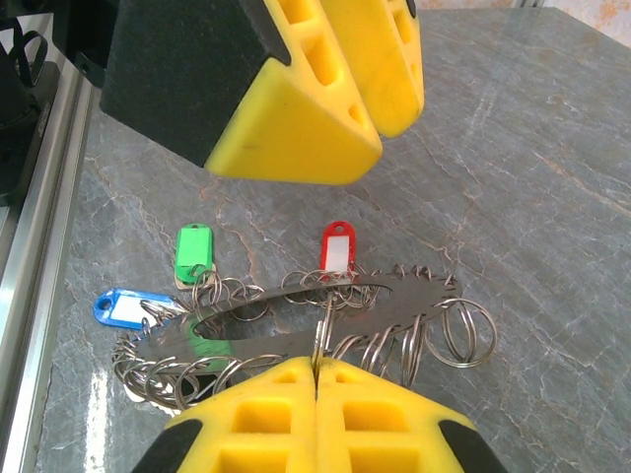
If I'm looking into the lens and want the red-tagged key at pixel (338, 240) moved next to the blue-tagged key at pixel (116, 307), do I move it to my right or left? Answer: Right.
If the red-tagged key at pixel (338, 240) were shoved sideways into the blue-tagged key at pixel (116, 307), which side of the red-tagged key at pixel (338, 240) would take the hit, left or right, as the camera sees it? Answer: Left.
